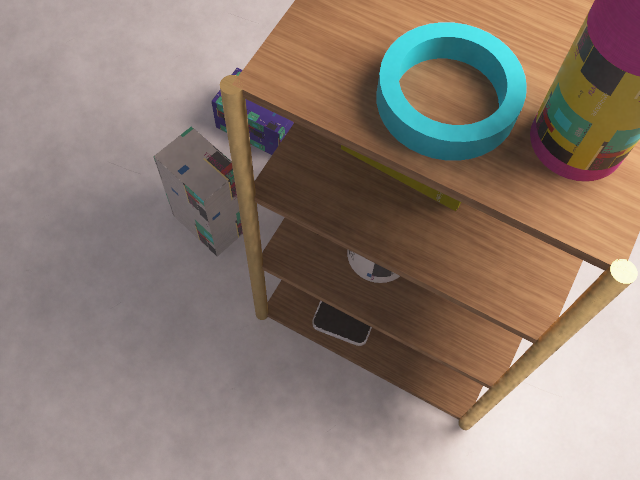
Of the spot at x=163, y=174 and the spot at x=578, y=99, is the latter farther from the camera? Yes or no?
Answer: no
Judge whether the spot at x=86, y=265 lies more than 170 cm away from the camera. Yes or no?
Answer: no
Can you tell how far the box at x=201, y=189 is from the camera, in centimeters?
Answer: about 87.6 cm
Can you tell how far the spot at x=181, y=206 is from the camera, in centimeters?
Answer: about 96.6 cm
